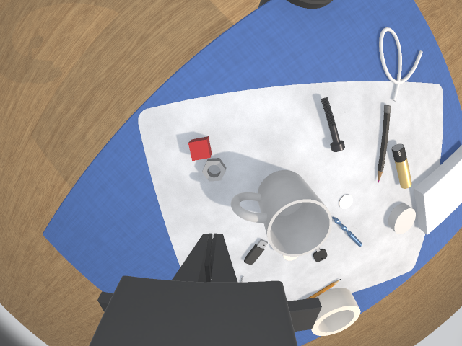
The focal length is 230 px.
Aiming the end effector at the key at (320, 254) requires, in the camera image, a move down.
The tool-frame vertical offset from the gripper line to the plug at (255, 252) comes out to 14 cm down.
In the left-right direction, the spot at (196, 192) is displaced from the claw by 3 cm to the left.
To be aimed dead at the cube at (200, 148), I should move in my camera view up.
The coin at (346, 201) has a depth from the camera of 31 cm.
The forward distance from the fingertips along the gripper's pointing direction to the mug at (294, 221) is 14 cm.
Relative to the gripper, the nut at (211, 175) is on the left.
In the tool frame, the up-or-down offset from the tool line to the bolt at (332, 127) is 4 cm up.
